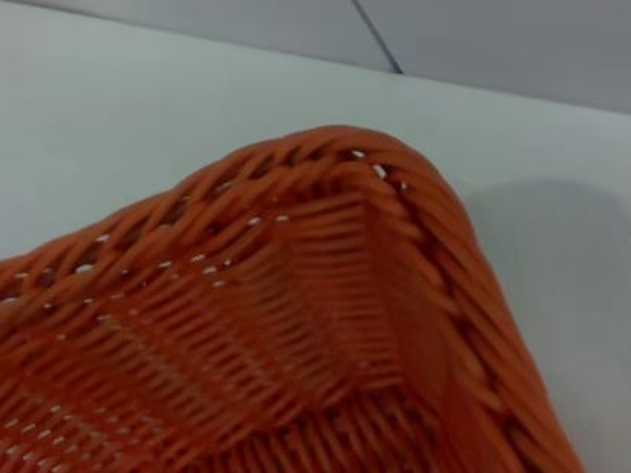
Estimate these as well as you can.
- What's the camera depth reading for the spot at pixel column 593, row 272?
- In camera coordinates, the spot at pixel column 593, row 272 has a depth of 275 millimeters.
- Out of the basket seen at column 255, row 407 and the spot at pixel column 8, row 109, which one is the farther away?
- Looking at the basket seen at column 255, row 407 and the spot at pixel column 8, row 109, the one further back is the spot at pixel column 8, row 109.
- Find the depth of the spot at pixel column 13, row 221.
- The spot at pixel column 13, row 221 appears at a camera distance of 397 millimeters.
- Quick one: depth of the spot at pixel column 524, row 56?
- The spot at pixel column 524, row 56 has a depth from the camera of 289 millimeters.
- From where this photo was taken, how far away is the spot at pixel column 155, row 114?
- In camera coordinates, the spot at pixel column 155, row 114 has a depth of 388 millimeters.
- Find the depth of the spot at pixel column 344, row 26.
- The spot at pixel column 344, row 26 has a depth from the camera of 327 millimeters.
